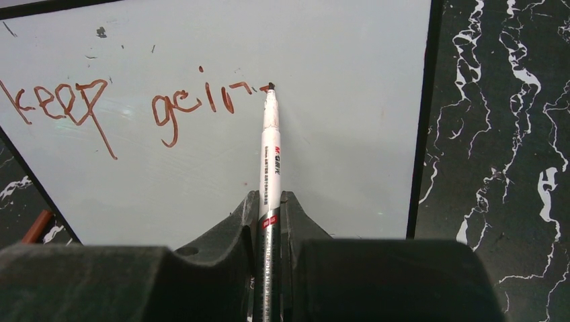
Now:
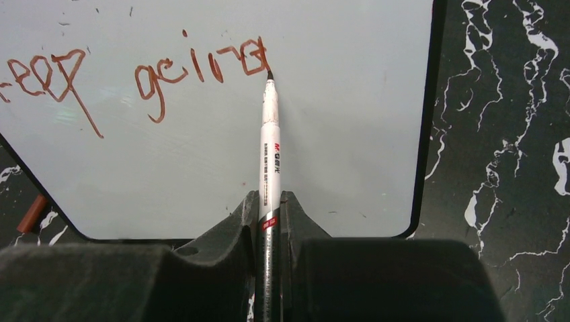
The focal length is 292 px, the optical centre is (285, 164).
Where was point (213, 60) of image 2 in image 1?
[225, 93]
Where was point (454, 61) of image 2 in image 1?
[446, 92]
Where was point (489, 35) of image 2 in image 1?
[478, 69]
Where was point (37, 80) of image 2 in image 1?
[60, 105]
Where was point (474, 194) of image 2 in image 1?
[465, 219]
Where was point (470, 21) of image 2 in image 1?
[461, 55]
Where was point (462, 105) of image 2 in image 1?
[454, 134]
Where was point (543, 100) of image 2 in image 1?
[528, 132]
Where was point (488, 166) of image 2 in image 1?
[478, 192]
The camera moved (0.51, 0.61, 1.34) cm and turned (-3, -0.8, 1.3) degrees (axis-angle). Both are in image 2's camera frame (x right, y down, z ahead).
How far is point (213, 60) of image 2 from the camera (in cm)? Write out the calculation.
Match in image 1: (225, 93)
Lens distortion: small
Corrected for the turn = (225, 93) rotated by (3, 0.8, -1.3) degrees = (227, 78)
Parallax in y = 78 - 60 = 18 px
Pixels from centre = 78 - 164 = -86 px
Depth = (focal length * move down - pixels from centre * move ahead) / parallax = (292 * 0.61 - (-86) * 1.34) / 18 = (178.12 - (-115.24)) / 18 = 293.36 / 18 = 16.3 cm
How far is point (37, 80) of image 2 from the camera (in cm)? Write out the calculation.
Match in image 1: (60, 105)
Lens distortion: small
Corrected for the turn = (60, 105) rotated by (3, 0.8, -1.3) degrees = (62, 95)
Parallax in x = 62 - 37 = 25 px
Pixels from centre = 62 - 285 = -223 px
Depth = (focal length * move right - pixels from centre * move ahead) / parallax = (292 * 0.51 - (-223) * 1.34) / 25 = (148.92 - (-298.82)) / 25 = 447.74 / 25 = 17.9 cm
